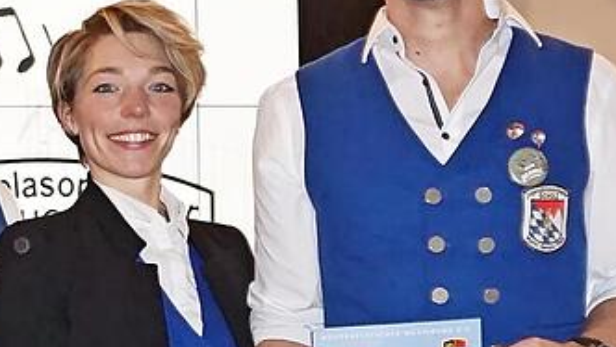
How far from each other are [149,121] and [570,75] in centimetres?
73

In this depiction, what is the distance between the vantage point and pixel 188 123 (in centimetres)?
533

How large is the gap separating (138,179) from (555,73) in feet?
2.47

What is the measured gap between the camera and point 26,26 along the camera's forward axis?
17.8 ft

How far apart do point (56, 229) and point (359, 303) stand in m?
0.54

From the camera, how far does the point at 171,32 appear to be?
311 centimetres

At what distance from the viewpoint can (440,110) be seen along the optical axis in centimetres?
296

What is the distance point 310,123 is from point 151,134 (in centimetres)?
29

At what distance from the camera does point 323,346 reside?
2710 mm

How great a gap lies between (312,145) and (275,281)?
24cm

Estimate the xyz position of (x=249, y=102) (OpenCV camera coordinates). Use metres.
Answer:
(-0.18, -0.22, 5.42)

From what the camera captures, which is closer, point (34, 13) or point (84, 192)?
point (84, 192)

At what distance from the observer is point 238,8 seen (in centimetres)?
545

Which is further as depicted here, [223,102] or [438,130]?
[223,102]

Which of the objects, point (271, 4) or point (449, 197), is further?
point (271, 4)

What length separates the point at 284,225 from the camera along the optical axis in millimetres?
2974

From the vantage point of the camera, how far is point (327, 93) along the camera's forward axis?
119 inches

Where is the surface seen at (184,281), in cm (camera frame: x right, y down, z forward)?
(-21, 19, 304)

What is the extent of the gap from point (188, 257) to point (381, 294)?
1.29ft

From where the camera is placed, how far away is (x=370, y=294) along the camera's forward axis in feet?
9.44

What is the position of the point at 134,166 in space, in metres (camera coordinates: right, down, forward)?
(-0.30, -0.01, 3.05)
